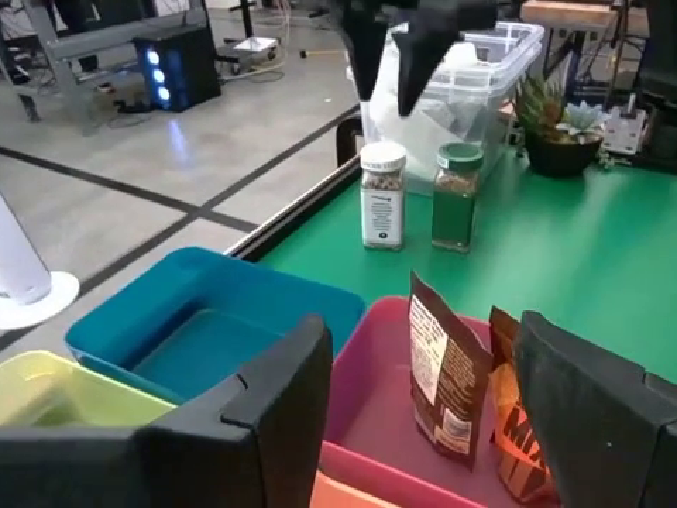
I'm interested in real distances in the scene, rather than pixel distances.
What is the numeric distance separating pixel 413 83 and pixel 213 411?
1.157 feet

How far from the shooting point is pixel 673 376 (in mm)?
336

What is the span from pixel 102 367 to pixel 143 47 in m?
3.31

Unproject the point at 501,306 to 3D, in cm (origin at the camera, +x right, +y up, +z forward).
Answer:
(15.3, -5.0, 41.5)

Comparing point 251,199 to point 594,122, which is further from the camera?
point 251,199

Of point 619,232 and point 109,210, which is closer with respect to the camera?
point 619,232

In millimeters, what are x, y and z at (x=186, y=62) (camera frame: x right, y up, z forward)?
(-1019, 1295, 3193)

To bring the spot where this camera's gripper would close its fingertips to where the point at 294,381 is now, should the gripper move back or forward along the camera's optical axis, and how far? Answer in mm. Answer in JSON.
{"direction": "back", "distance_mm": 36}

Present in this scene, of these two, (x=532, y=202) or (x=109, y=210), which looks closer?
(x=532, y=202)

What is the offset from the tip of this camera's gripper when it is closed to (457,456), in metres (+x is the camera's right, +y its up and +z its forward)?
(0.057, -0.111, 0.179)

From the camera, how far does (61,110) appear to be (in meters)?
3.38

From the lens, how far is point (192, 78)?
10.749ft

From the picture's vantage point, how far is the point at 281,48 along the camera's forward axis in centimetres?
433.8

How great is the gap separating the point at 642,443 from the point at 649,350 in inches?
14.86

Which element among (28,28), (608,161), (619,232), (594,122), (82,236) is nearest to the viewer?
(619,232)

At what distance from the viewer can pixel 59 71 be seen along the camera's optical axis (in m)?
2.84

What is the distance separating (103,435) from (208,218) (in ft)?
7.24

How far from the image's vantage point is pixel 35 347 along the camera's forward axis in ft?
5.28

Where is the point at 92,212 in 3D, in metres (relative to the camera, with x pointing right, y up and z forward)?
(-1.162, 0.197, 2.271)

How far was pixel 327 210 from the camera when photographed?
0.57 meters

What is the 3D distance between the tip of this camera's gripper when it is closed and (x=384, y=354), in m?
0.25

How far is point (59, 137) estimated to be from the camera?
119.30 inches

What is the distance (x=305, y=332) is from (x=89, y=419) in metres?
0.31

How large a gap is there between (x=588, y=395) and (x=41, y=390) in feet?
1.16

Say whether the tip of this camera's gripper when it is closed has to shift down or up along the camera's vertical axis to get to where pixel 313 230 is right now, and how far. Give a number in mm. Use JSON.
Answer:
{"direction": "up", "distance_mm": 47}

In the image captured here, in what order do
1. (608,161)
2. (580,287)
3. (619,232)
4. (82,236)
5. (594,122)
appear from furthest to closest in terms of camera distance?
(82,236) > (608,161) > (594,122) > (619,232) > (580,287)

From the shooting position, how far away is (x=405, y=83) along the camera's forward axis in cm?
36.8
